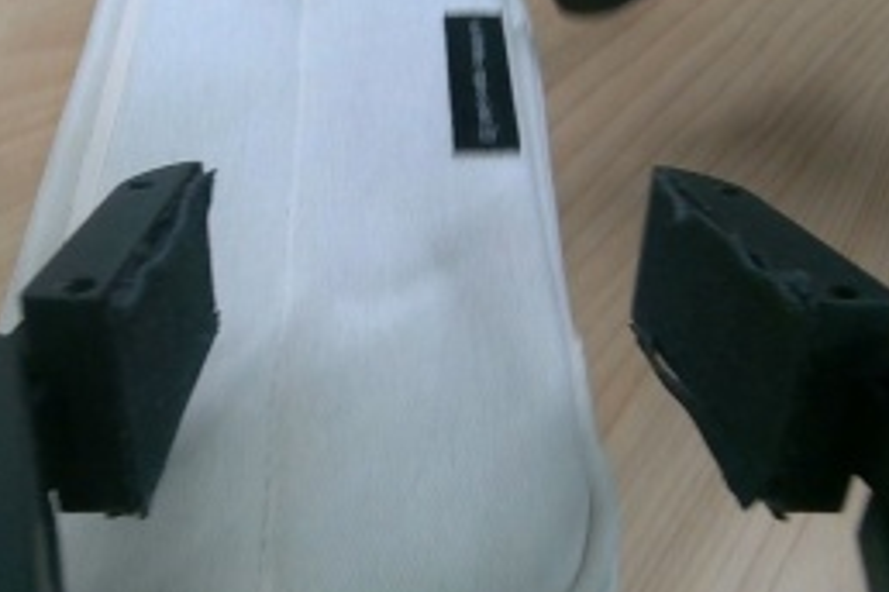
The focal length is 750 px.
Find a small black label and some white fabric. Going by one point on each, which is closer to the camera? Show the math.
Small black label: at (484, 108), depth: about 15.0 cm
White fabric: at (387, 511), depth: about 11.0 cm
Compare the depths: 11.0 < 15.0
Closer to the camera: white fabric
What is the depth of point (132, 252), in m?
0.078
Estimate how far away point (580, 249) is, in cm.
20.7
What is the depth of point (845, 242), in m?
0.230
